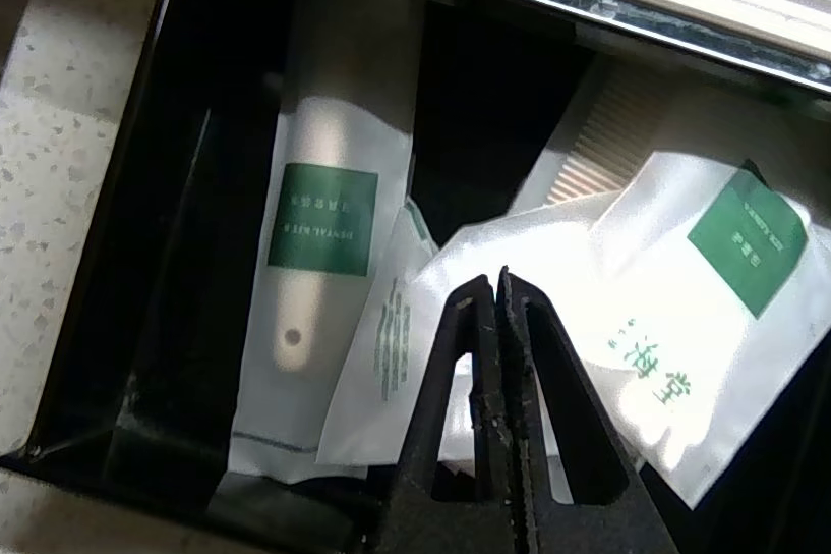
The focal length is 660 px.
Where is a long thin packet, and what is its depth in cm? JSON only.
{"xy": [317, 264], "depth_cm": 17.8}
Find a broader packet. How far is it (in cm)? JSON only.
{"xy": [704, 302], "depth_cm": 16.6}
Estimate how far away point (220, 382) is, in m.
0.19
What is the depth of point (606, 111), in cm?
17.4
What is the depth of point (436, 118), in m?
0.19
